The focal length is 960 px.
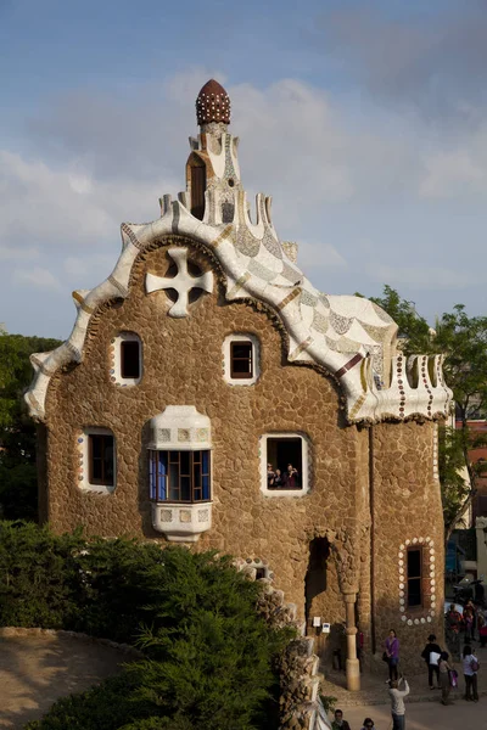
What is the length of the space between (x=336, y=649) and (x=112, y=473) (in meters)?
6.28

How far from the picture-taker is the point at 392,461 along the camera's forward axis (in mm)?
21047

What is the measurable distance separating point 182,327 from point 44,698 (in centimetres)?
850

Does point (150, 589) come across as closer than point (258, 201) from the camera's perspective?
Yes

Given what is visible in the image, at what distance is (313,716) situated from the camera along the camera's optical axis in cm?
1298

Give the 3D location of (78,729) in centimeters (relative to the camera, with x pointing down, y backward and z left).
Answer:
(481, -1260, 218)

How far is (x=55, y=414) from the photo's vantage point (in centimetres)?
2181

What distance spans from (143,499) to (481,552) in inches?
588

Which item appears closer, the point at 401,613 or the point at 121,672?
the point at 121,672

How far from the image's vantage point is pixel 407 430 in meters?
21.3

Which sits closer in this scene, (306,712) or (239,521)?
(306,712)

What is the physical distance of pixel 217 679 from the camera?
487 inches

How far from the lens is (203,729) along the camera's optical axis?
12242 mm

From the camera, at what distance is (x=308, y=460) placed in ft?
65.9

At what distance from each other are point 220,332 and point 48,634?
696 centimetres

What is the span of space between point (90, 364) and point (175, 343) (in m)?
2.20

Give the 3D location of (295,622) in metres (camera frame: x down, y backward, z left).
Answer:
(3.80, -14.09, -0.76)

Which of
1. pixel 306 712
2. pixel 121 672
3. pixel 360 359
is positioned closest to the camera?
pixel 306 712

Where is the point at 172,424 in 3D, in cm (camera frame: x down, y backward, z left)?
(124, -2012, 150)

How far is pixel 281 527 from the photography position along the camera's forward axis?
65.8 feet

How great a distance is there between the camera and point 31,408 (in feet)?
71.7

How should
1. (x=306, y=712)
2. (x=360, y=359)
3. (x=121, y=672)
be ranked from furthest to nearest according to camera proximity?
1. (x=360, y=359)
2. (x=121, y=672)
3. (x=306, y=712)

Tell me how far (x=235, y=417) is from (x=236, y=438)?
0.44 m
